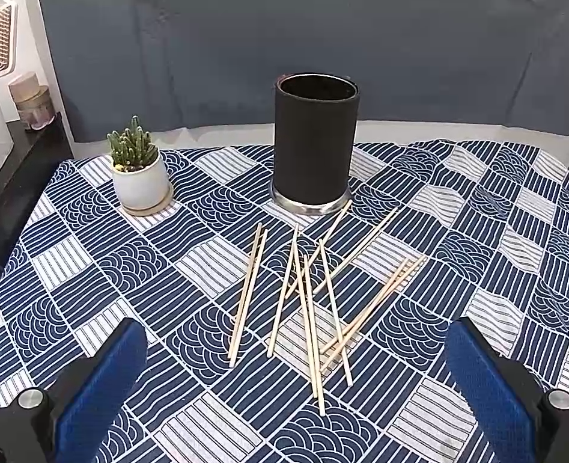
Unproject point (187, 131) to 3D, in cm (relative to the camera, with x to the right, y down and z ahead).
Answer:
(-18.5, -18.7, 66.5)

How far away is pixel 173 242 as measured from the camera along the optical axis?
458 millimetres

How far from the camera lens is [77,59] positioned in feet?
1.742

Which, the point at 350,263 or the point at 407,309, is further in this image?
the point at 350,263

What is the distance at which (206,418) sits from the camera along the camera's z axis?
0.300m

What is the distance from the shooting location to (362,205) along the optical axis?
1.692ft

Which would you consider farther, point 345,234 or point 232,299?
point 345,234

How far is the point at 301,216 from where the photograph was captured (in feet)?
1.634

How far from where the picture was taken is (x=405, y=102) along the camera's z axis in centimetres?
66.0

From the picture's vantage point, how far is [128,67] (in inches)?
21.98

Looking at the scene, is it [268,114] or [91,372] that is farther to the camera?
[268,114]

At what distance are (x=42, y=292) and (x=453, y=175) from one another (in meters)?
0.641

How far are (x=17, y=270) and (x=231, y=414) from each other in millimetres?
349

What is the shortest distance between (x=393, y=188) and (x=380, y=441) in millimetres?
374

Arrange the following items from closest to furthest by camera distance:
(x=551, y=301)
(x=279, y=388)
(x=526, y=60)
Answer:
(x=279, y=388), (x=551, y=301), (x=526, y=60)

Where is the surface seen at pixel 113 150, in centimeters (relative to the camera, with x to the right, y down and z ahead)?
(-22.7, -10.5, 44.3)

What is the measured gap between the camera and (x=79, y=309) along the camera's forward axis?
1.231 feet

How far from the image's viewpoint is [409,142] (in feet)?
2.255

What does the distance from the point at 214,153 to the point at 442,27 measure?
0.469 m

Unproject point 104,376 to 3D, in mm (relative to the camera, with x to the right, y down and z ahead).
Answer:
(-46, 38, 82)

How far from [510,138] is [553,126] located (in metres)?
0.142

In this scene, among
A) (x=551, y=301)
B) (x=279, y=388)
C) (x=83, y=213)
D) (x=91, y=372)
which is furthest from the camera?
(x=83, y=213)

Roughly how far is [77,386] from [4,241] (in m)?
0.507
